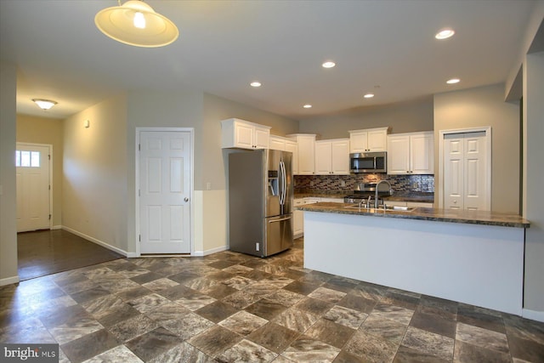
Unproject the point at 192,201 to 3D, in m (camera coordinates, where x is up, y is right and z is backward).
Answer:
(-0.34, -1.34, -4.67)

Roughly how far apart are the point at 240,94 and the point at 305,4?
2.64m

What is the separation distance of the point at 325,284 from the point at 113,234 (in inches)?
152

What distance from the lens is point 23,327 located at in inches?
96.7

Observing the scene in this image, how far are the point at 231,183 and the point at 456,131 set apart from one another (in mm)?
3865

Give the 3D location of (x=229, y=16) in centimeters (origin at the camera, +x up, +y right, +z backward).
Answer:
(148, -38, -249)

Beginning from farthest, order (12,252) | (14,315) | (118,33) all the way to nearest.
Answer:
(12,252), (14,315), (118,33)

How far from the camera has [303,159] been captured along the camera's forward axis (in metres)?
6.56

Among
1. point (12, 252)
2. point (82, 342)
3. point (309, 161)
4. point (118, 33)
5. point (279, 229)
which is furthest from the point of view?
point (309, 161)

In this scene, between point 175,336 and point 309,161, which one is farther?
point 309,161

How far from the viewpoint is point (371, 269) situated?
344cm

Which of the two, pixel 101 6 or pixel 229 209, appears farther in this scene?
pixel 229 209

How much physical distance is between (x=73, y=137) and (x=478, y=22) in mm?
7628

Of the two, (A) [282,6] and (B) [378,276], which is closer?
(A) [282,6]

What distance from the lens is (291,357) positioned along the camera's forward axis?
2.04 metres

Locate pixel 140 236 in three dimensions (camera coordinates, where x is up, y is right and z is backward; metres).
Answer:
(-0.92, -2.20, -4.64)

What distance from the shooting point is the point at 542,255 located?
255cm

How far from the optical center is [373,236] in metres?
3.41

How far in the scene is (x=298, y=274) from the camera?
12.5 feet

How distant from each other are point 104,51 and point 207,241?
10.1 ft

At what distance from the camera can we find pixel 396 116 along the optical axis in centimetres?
584

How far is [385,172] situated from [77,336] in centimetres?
533

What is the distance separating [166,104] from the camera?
4.66 metres
